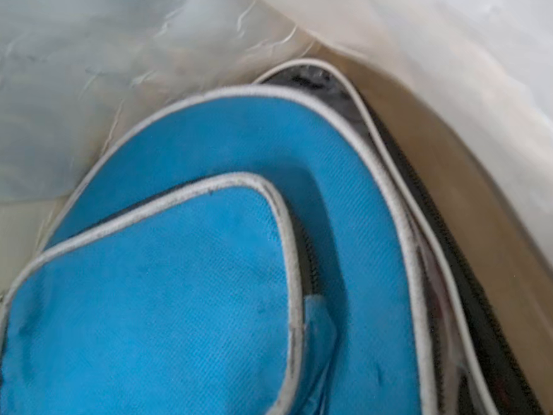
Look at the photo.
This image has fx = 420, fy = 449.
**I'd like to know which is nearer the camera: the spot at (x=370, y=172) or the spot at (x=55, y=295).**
spot at (x=370, y=172)

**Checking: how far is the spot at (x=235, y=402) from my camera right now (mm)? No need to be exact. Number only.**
123

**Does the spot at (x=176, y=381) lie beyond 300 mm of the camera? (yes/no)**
no

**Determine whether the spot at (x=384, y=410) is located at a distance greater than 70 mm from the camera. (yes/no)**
yes

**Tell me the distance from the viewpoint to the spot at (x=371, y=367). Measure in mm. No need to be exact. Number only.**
108

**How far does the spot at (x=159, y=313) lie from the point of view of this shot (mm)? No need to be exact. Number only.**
147

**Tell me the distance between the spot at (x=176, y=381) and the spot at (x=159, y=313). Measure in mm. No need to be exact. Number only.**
22

